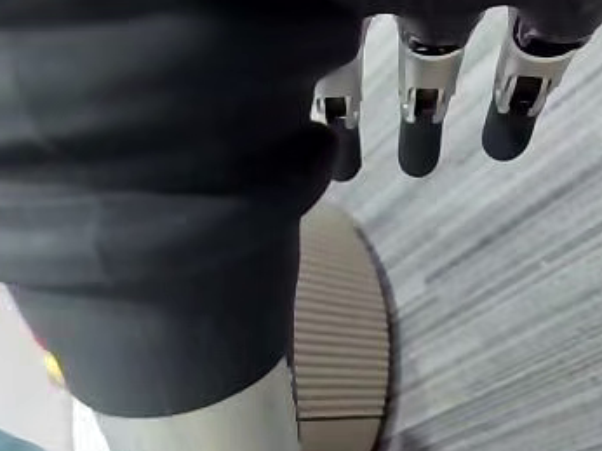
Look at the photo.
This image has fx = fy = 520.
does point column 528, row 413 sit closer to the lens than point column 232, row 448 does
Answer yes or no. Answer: no
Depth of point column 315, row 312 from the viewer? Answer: 0.751 m
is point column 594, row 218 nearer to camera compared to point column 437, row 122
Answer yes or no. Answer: no
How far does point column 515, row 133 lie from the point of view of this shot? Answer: 0.172 m
